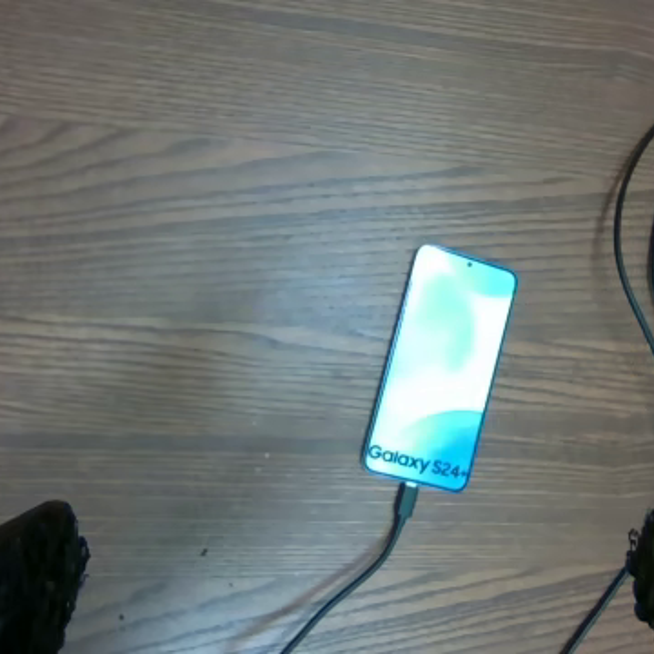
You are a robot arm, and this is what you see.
how far ahead of the gripper tips is the phone seen at (x=460, y=293) along its axis
Use mm.
I'd say 304 millimeters.
The phone seen at (x=460, y=293) on the left side of the tool? Yes or no?
no
